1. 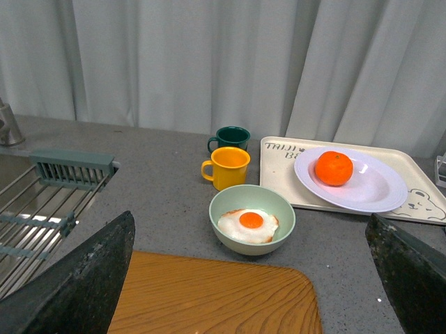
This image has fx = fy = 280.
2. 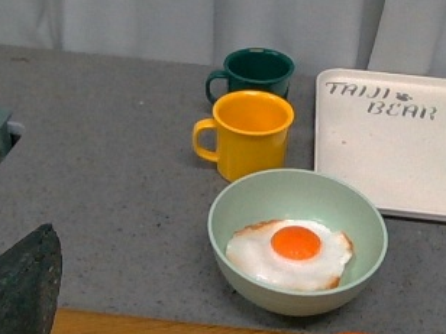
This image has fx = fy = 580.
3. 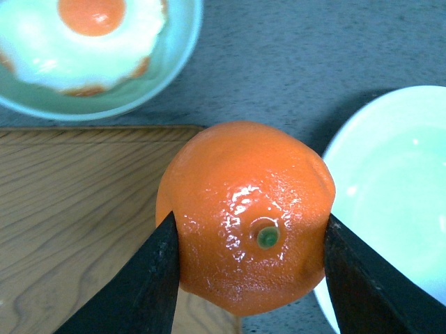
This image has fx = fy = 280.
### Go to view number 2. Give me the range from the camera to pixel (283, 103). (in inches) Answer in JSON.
{"answer_in": 21.9}

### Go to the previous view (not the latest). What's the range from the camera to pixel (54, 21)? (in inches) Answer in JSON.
{"answer_in": 30.9}

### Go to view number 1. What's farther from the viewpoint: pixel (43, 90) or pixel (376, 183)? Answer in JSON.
{"answer": "pixel (43, 90)"}

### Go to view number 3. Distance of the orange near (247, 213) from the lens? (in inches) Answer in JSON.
{"answer_in": 3.4}

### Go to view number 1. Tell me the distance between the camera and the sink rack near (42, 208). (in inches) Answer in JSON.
{"answer_in": 23.4}

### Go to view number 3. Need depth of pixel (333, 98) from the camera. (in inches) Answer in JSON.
{"answer_in": 9.2}

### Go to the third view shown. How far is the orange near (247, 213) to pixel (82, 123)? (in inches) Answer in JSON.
{"answer_in": 6.0}

